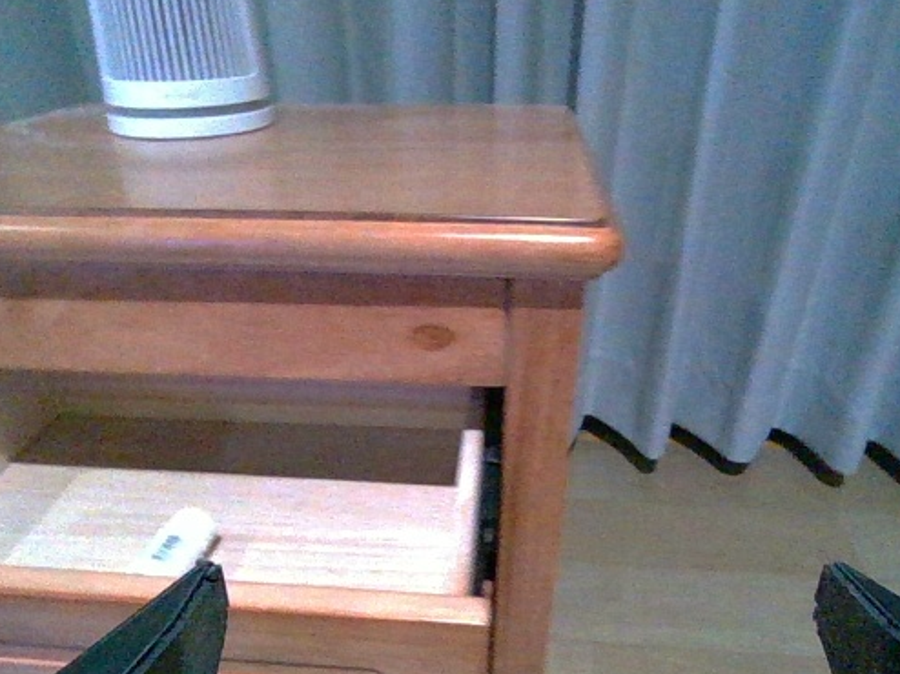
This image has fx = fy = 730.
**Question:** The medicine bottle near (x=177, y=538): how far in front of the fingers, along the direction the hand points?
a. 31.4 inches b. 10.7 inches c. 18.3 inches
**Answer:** b

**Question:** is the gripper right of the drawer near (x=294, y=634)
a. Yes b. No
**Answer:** a

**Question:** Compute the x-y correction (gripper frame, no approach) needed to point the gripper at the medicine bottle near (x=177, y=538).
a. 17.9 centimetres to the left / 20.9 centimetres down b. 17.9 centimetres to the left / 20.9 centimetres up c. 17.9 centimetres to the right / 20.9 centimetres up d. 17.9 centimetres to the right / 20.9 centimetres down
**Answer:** a

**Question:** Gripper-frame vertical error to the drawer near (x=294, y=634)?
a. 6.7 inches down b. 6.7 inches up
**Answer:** a

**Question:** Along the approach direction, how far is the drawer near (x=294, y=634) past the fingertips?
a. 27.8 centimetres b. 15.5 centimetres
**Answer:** b

